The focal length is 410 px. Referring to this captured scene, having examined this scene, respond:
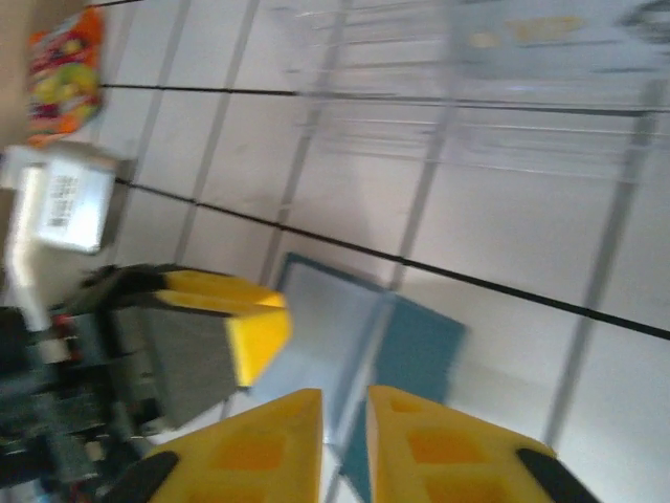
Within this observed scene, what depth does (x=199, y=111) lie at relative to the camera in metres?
0.367

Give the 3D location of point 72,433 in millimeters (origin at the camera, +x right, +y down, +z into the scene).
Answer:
(-100, 68, 157)

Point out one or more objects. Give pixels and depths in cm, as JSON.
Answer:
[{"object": "holder", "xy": [419, 351], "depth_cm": 22.8}]

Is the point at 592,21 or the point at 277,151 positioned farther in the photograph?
the point at 277,151

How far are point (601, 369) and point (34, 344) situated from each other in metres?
0.246

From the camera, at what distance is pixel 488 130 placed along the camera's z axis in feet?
0.754

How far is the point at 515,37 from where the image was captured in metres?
0.179

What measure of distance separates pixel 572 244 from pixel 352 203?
0.423 ft

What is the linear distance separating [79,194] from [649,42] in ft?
0.760

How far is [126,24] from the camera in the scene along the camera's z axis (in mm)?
458

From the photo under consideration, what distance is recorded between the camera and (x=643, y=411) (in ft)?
0.583

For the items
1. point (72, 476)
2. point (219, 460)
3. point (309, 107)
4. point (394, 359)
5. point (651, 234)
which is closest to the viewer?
point (219, 460)

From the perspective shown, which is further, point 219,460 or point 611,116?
point 611,116

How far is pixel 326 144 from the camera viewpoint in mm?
289

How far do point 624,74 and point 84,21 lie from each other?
0.533m

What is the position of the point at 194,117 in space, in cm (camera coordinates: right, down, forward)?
(-12.6, -12.4, 37.0)

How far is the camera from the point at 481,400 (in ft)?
0.696

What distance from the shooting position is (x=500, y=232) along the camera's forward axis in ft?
0.720
